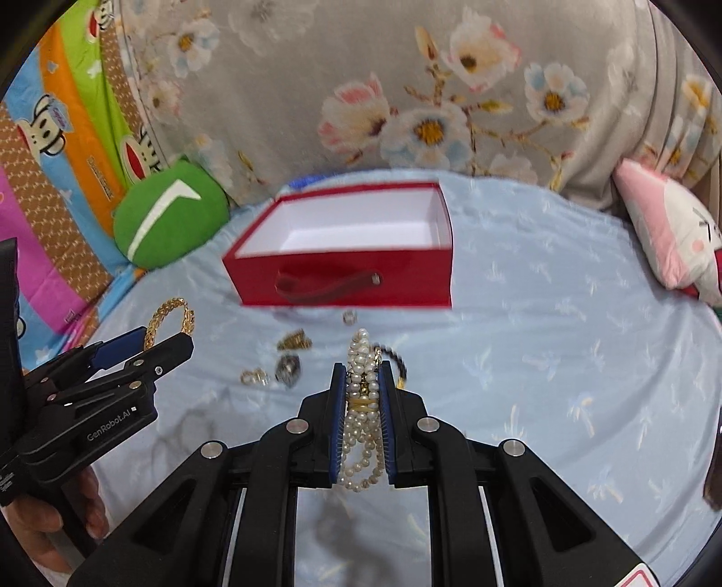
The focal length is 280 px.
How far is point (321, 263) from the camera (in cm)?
34.8
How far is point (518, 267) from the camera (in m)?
0.40
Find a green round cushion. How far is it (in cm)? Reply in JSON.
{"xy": [176, 208], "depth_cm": 60.5}
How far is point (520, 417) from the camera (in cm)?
22.7
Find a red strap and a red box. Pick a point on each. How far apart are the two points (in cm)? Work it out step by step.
Red strap: pixel (289, 286), depth ≈ 36.6 cm
Red box: pixel (389, 231), depth ≈ 53.0 cm
Offset in the image plane ≈ 19.0 cm
Depth offset = 53.0 - 36.6 = 16.4 cm
Total distance = √(offset in the image plane² + depth offset²) = √(19.0² + 16.4²) = 25.1 cm
